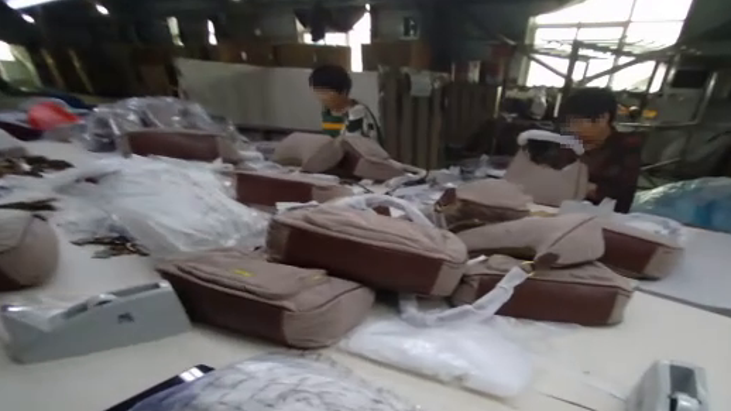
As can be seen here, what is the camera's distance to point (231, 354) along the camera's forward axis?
64.4 cm

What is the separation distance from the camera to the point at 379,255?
2.479 feet

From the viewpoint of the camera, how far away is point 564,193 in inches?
63.02

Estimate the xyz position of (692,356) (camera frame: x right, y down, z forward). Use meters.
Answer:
(0.532, 0.304, 0.589)

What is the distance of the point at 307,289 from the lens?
671 mm

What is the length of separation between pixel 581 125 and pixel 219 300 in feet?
5.374

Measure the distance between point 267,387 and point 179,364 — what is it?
225mm

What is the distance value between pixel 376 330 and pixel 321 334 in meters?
0.087

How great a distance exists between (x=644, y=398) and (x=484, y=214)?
0.599 m

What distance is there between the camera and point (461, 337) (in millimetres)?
633

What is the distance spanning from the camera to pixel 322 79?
100.78 inches

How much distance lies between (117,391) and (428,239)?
0.524 m

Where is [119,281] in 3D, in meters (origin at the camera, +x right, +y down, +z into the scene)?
(-0.503, 0.213, 1.002)

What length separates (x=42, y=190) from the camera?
1.758 meters

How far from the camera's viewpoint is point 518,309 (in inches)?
26.85

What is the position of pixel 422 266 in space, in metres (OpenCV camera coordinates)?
(0.092, 0.127, 0.735)

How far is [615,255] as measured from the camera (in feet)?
2.973

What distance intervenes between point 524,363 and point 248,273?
17.91 inches
